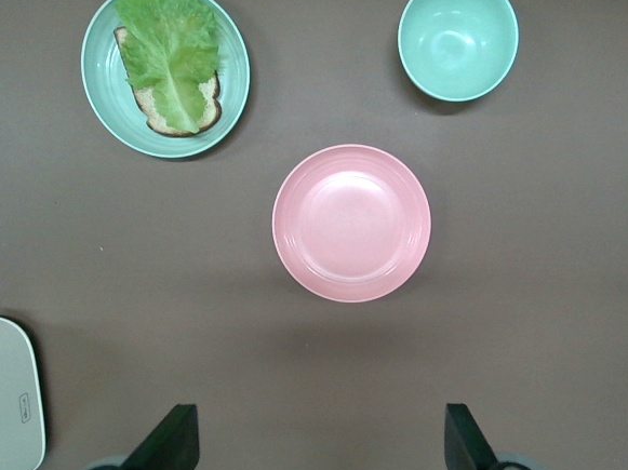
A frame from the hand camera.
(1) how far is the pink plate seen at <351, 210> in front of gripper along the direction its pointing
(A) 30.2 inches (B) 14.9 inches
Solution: (B)
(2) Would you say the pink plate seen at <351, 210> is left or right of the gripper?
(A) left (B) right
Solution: (B)
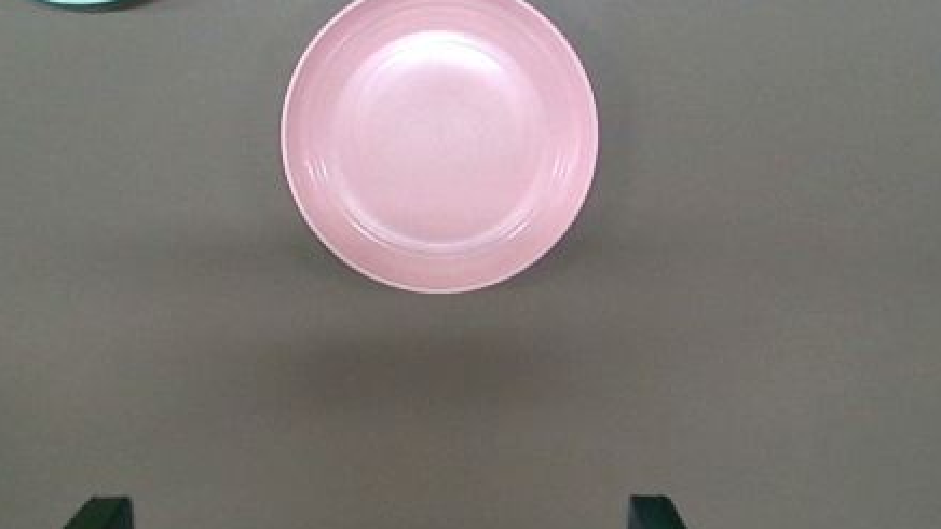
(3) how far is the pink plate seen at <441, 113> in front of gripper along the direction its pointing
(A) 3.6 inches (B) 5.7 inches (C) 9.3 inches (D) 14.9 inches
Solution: (D)
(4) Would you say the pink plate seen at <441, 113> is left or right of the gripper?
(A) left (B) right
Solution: (B)
